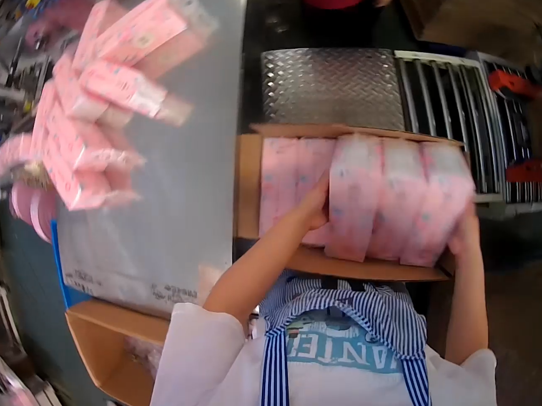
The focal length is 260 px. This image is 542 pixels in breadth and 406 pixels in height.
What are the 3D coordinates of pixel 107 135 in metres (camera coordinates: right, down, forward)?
(-0.499, -0.210, 0.653)

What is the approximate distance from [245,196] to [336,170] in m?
0.27

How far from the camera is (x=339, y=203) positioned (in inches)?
17.58

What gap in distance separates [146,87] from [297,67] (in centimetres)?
54.2

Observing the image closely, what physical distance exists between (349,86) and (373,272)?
628mm

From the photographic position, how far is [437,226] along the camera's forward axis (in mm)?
411

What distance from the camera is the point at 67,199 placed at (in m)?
0.52

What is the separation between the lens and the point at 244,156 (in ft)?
1.96

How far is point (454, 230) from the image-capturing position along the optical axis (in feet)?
1.28

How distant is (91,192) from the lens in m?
0.56

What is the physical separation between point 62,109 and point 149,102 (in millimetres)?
296

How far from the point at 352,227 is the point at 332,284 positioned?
0.11 m

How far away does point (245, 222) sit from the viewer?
0.62 m

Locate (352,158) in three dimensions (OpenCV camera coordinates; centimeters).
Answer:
(13.5, -7.3, 40.6)

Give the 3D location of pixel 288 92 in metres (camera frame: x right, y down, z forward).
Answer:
(0.062, -0.382, 0.832)

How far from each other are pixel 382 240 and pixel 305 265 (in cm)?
17.6

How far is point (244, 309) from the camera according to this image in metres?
0.36

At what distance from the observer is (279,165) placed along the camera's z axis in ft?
1.95
